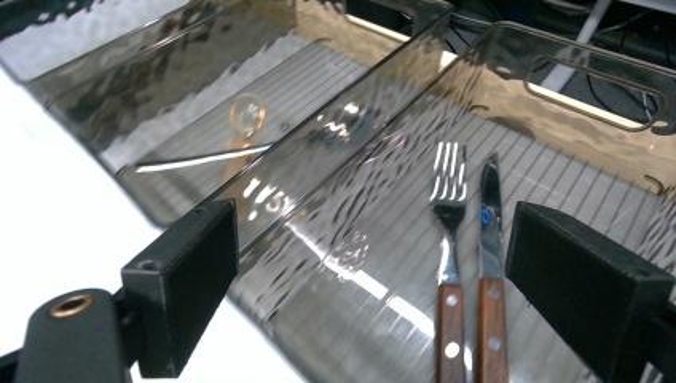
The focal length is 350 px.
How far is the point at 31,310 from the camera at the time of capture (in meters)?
0.224

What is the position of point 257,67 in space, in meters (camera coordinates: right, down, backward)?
(-0.079, -0.122, -0.342)

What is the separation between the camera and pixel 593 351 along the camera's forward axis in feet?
0.227

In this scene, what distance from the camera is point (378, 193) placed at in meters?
0.241

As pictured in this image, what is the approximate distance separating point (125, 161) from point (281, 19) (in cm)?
19.4

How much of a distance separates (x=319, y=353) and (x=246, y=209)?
3.59 inches

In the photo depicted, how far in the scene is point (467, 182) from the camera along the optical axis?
25.7 cm

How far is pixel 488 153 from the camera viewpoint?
0.892 feet

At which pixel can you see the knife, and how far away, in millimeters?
(488, 248), 221 millimeters

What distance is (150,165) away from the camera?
29.0 centimetres

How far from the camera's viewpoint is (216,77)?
1.028ft

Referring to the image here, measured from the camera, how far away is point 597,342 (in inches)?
2.69

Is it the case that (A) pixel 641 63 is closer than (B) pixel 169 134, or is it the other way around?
(A) pixel 641 63

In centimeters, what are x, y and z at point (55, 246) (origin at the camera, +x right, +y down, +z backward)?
(-20.7, 4.0, -25.1)

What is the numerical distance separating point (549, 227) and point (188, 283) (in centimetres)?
8.2

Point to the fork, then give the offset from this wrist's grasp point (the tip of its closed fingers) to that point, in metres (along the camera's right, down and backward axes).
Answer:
(448, 240), offset (0.064, 0.026, -0.116)

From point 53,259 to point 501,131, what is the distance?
354mm

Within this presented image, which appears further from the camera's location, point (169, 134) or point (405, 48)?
point (169, 134)

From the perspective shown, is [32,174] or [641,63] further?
[32,174]
